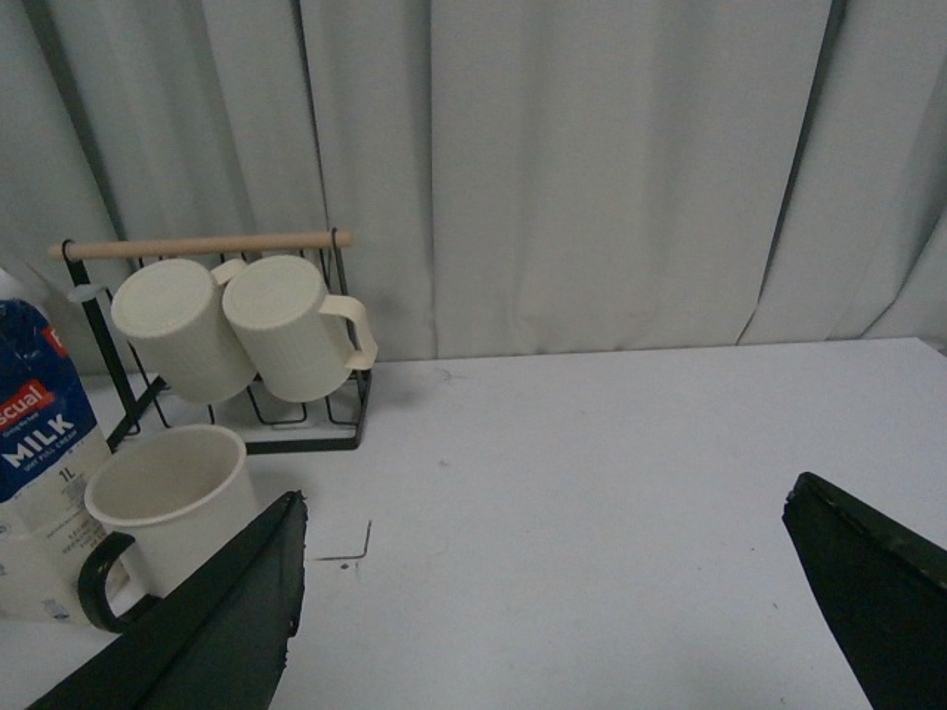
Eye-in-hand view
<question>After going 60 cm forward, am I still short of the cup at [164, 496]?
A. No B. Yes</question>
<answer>A. No</answer>
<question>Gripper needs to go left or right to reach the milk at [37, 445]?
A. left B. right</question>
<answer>A. left</answer>
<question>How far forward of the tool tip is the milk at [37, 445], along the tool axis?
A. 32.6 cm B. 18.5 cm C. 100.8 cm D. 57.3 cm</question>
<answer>B. 18.5 cm</answer>
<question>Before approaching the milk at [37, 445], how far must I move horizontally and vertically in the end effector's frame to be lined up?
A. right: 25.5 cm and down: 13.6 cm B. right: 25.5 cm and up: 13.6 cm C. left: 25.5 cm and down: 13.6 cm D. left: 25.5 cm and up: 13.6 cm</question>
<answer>C. left: 25.5 cm and down: 13.6 cm</answer>
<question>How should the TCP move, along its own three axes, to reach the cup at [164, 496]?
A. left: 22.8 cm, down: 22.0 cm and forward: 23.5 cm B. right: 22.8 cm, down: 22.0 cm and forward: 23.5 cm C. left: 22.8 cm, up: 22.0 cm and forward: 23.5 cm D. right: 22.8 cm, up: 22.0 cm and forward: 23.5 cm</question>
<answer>A. left: 22.8 cm, down: 22.0 cm and forward: 23.5 cm</answer>
